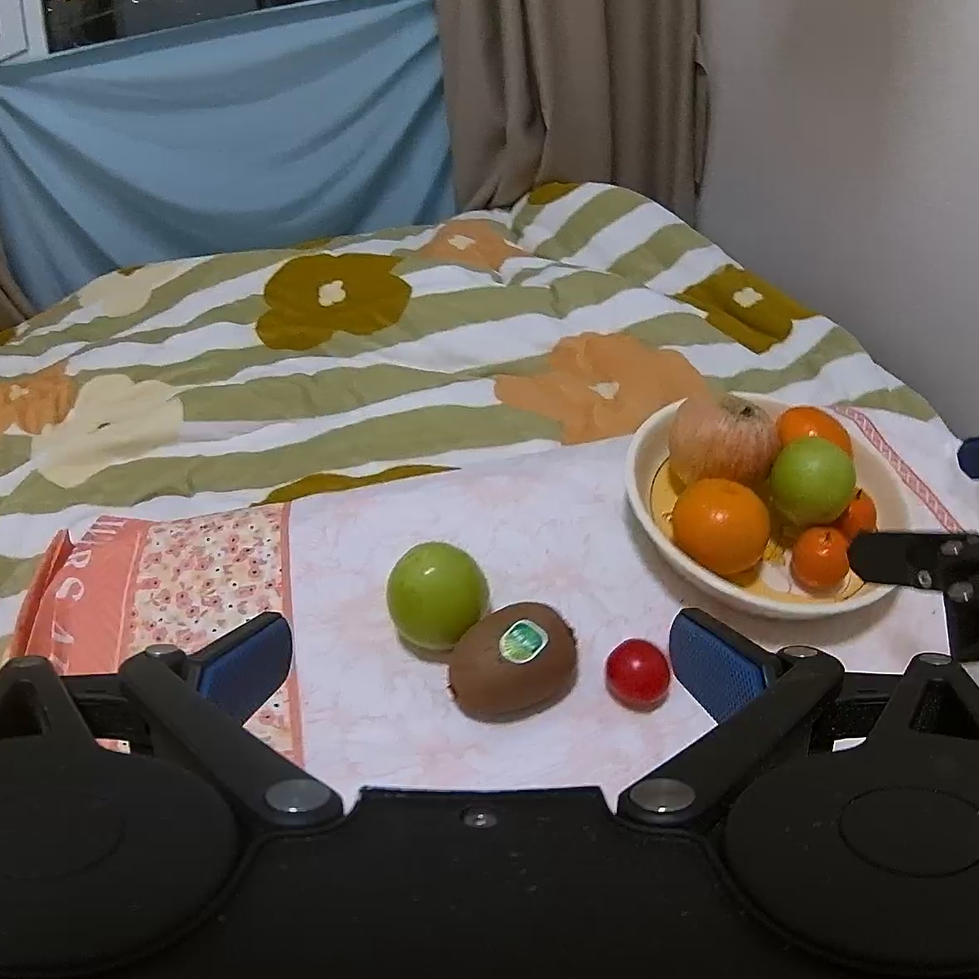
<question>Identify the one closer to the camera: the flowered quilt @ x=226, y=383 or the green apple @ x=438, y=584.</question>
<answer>green apple</answer>
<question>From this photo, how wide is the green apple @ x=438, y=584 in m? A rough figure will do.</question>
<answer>0.05</answer>
